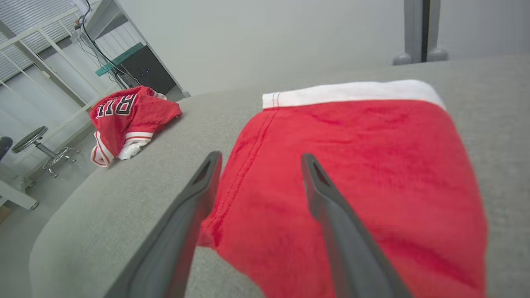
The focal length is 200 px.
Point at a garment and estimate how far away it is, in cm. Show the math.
Pixel: (131, 114)
Edges: (104, 97), (145, 144)
Size in pixels = √((145 − 104)² + (144 − 97)²) = 62 px
Physical size ≈ 12.0 cm
Depth = focal length × physical size ÷ size in pixels = 200 × 12.0 ÷ 62 = 38.7 cm
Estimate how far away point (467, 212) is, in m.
0.09
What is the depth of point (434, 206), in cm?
9.2
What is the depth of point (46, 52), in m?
2.08
